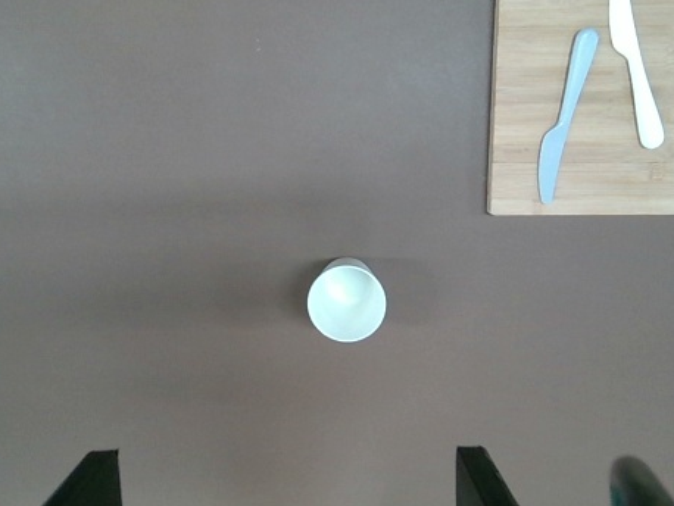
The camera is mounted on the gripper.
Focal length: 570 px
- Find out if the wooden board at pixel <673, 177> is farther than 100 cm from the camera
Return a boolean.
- false
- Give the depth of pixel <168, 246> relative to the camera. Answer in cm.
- approximately 62.8 cm
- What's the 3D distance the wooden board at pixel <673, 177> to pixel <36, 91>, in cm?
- approximately 67.4 cm
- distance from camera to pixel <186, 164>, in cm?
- approximately 60.7 cm
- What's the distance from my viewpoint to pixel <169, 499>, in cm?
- approximately 69.6 cm
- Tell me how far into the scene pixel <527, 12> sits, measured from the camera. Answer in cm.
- approximately 56.1 cm
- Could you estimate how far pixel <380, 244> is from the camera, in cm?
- approximately 62.3 cm
